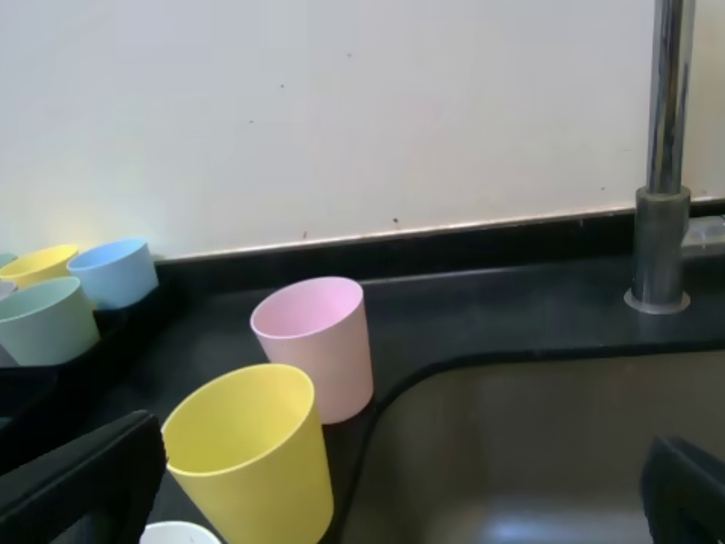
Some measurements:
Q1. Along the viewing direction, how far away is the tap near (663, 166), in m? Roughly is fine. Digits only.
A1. 0.34

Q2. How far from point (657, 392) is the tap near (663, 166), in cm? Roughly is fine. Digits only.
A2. 17

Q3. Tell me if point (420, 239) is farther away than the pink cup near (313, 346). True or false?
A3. True

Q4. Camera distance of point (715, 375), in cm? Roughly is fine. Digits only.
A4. 34

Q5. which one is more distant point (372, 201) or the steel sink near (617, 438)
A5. point (372, 201)

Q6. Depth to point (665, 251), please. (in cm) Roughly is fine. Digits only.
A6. 35

